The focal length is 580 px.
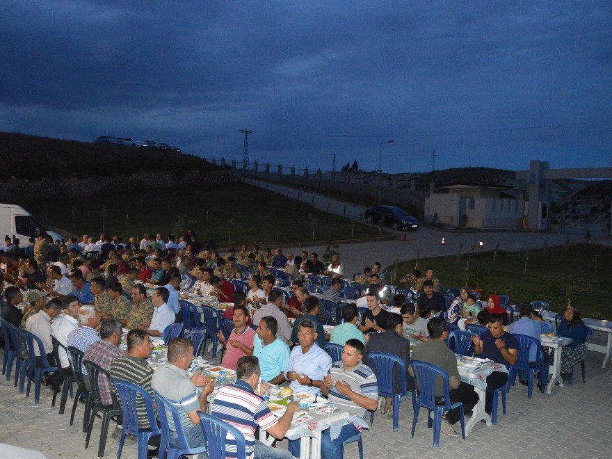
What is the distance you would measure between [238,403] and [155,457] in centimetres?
198

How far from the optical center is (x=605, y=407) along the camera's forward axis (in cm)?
829

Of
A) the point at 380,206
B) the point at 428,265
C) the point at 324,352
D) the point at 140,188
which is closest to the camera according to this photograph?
the point at 324,352

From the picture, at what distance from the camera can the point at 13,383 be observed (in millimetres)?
8412

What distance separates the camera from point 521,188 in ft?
149

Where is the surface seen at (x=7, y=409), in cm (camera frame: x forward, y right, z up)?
(736, -384, -231)

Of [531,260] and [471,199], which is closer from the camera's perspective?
[531,260]

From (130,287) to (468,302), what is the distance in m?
6.74

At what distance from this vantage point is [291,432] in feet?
16.4

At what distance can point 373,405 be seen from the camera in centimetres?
557

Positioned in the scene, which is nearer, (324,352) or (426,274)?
(324,352)

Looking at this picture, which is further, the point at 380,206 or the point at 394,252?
the point at 380,206

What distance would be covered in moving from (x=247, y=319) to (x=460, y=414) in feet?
9.49

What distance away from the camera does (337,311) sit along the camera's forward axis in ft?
37.3

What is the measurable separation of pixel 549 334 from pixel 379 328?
9.55ft

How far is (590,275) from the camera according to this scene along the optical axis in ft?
77.4

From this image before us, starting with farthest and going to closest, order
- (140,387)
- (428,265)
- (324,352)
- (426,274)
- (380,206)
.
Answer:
(380,206) > (428,265) > (426,274) > (324,352) > (140,387)

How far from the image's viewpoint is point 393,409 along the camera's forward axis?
7277 millimetres

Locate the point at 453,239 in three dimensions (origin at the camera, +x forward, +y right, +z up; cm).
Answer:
(3304, 837, -57)

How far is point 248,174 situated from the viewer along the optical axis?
61283mm

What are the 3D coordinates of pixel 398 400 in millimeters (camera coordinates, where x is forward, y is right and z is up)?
(7176, 1136, -2106)

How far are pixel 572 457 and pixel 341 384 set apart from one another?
2935mm

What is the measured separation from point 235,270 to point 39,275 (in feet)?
15.2
